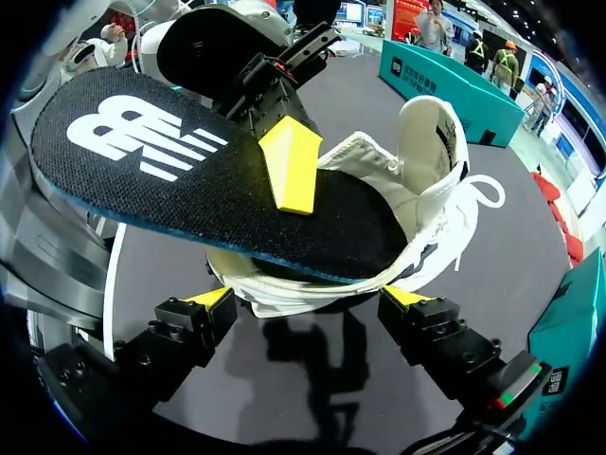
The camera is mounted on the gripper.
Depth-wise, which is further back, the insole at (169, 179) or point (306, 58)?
Point (306, 58)

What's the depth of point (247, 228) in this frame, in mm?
Around 64 millimeters

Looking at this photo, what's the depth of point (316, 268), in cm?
Around 7.9 centimeters

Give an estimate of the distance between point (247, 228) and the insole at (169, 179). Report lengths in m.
Around 0.030 meters

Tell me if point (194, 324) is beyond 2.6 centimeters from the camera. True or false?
True

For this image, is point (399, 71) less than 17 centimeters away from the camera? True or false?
False

